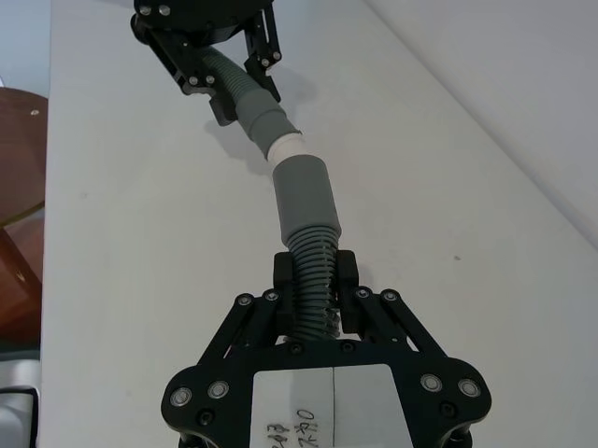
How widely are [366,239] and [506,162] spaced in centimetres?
23.4

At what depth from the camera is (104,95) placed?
0.46m

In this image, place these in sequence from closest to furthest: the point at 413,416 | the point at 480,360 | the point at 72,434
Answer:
1. the point at 413,416
2. the point at 72,434
3. the point at 480,360

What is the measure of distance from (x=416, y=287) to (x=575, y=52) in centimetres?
28.3

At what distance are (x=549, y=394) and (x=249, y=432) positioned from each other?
32.1 centimetres

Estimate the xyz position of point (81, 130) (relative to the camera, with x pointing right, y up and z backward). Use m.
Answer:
(-0.256, 0.110, -0.426)

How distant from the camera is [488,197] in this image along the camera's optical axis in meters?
0.43

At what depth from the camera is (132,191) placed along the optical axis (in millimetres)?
379

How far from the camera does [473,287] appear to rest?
360mm

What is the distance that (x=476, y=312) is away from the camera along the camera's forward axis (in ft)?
1.13

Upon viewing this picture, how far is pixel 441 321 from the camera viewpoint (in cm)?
33.4

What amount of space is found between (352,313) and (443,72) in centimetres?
52.0

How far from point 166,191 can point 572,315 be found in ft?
1.39

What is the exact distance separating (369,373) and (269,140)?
145mm

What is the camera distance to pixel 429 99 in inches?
20.79

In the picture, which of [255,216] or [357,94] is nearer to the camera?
[255,216]

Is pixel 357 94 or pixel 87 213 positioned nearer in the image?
pixel 87 213

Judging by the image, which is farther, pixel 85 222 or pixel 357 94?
pixel 357 94

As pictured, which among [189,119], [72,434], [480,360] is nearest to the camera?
[72,434]

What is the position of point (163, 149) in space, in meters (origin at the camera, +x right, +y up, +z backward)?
(-0.156, 0.085, -0.419)

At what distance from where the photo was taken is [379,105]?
0.51 metres

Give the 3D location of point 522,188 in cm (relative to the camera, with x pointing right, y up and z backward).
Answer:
(27.1, 4.4, -44.5)

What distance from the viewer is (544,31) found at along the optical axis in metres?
0.39
